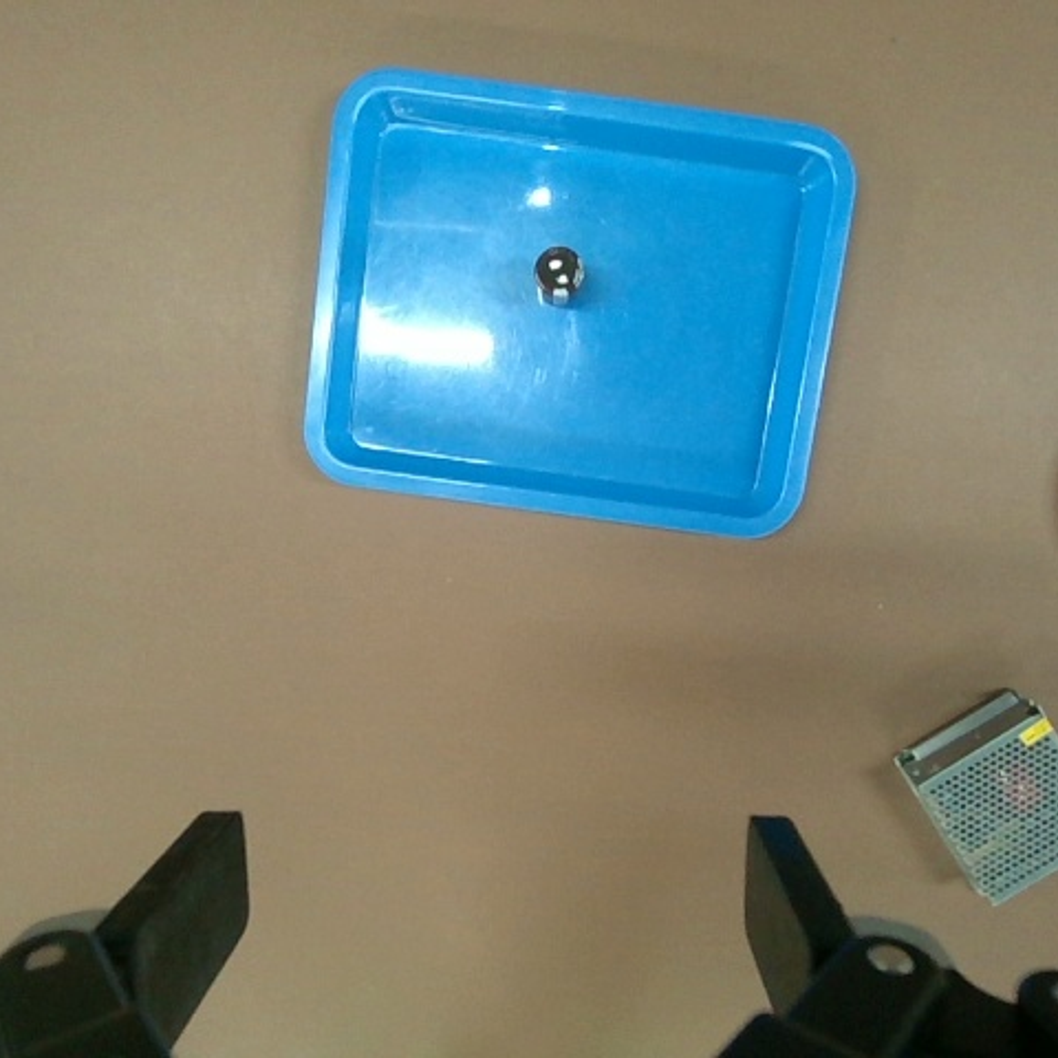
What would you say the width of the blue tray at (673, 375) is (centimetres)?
33.5 centimetres
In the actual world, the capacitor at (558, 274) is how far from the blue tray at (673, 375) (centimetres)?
11.1 centimetres
